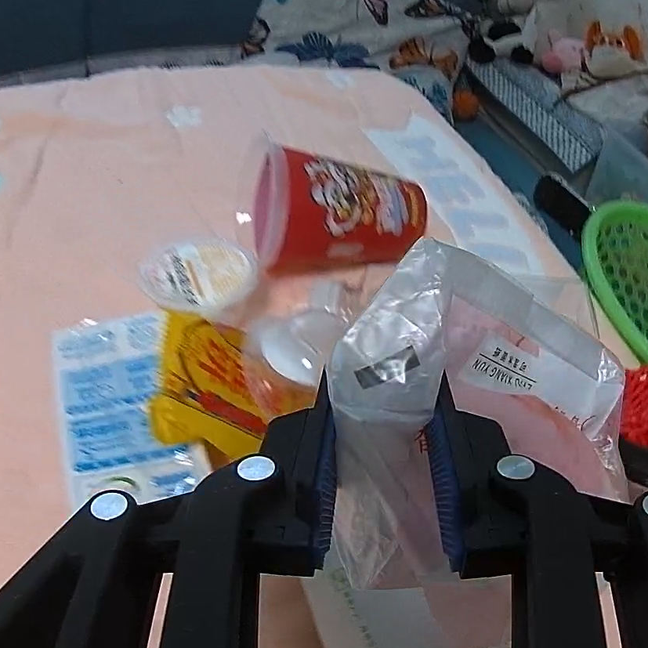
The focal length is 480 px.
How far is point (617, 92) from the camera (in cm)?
101.6
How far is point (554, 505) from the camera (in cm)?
6.9
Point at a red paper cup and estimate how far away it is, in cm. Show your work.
Pixel: (321, 214)
Edge pixels: (323, 269), (350, 164)
Size in the image = sqrt((350 - 323)^2 + (269 - 164)^2) = 108 px
Real size ≈ 6.7 cm
Depth = focal length * real size / size in the image = 480 * 6.7 / 108 = 29.8 cm
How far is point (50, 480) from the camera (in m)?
0.18
